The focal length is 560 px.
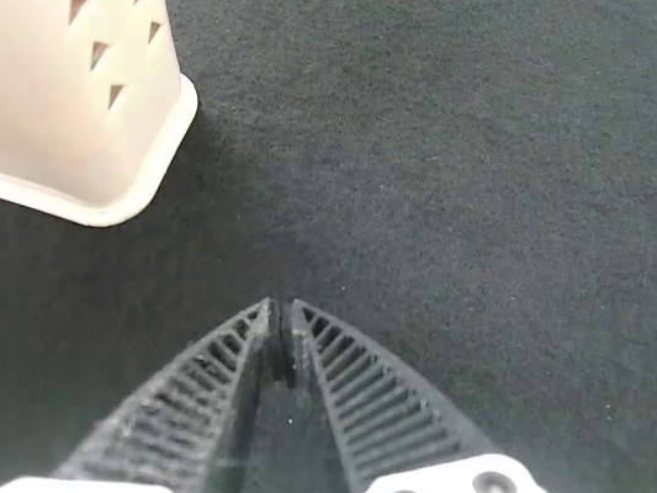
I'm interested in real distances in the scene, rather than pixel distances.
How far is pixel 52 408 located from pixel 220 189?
0.082 metres

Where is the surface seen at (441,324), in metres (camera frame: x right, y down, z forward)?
(0.035, 0.024, 0.175)

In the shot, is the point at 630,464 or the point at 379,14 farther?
the point at 379,14

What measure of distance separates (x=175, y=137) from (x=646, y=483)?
7.03 inches

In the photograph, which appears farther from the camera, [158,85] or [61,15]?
[158,85]

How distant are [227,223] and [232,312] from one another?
3.0cm

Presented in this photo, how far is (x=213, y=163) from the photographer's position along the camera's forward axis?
193mm

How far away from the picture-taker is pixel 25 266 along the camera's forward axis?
173 millimetres

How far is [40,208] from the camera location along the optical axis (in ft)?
0.585

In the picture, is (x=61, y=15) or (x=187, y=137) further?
(x=187, y=137)

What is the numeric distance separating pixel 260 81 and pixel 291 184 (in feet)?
0.151

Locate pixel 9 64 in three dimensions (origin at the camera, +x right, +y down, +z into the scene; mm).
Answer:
(-71, -40, 122)

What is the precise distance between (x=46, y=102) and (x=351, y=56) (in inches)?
4.74

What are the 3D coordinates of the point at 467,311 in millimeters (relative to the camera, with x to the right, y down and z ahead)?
(44, 20, 178)

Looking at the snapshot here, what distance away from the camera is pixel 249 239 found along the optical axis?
18.2 cm

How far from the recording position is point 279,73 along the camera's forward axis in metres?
0.211

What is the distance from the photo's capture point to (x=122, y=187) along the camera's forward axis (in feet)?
0.576

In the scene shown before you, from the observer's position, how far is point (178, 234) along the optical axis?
18.1 centimetres

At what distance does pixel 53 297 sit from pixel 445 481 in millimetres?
135

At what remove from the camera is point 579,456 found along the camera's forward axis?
0.533 feet

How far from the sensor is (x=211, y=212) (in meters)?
0.185
